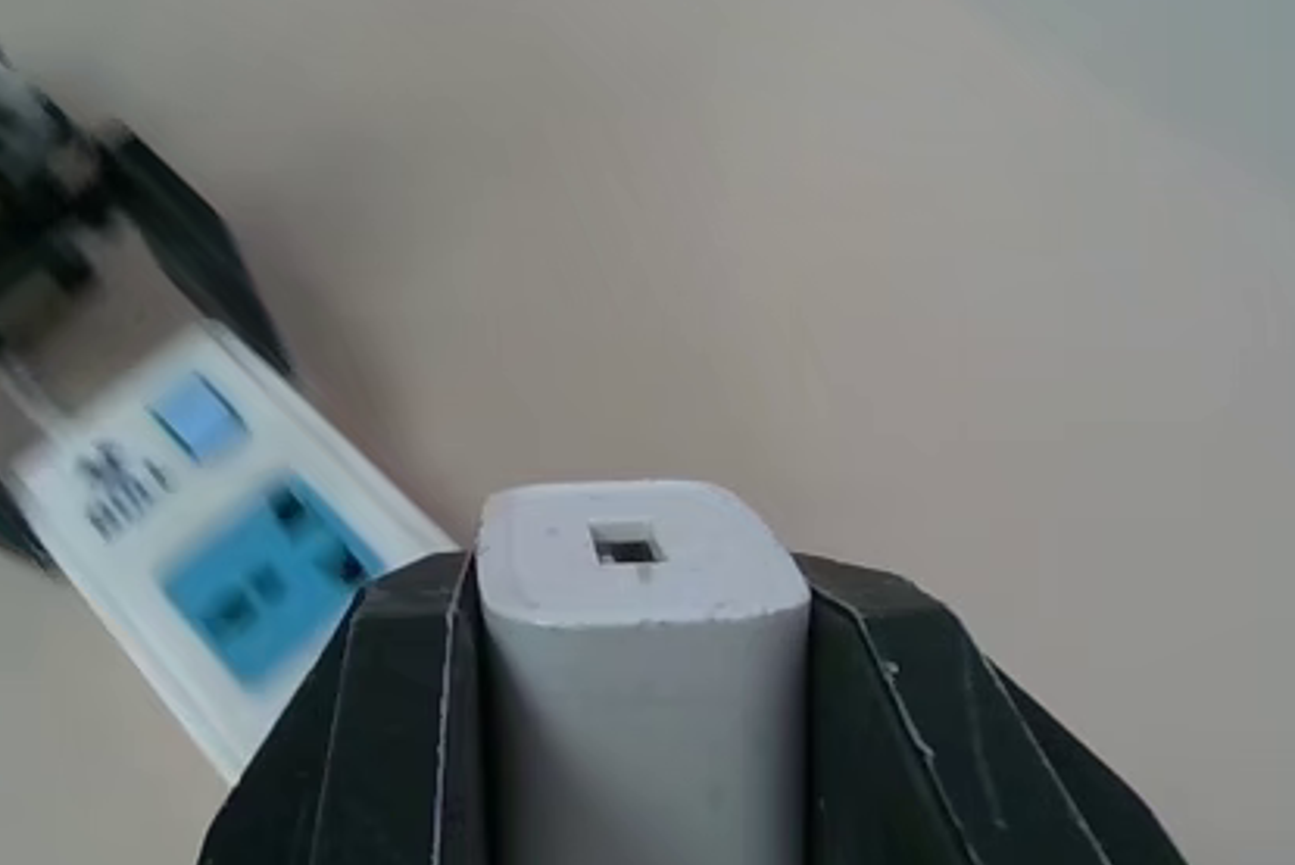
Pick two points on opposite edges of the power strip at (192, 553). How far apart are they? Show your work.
Real size: about 5.7 cm
Edge pixels: (115, 634), (324, 418)
Apparent size = sqrt((324 - 115)^2 + (634 - 418)^2) = 301 px
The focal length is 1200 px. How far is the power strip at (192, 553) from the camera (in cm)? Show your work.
Depth = focal length * real size / apparent size = 1200 * 5.7 / 301 = 22.7 cm
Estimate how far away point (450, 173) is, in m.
0.311
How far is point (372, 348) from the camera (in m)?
0.283
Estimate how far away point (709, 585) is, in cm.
8.2
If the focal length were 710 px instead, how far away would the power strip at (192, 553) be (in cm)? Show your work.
Depth = focal length * real size / apparent size = 710 * 5.7 / 301 = 13.4 cm
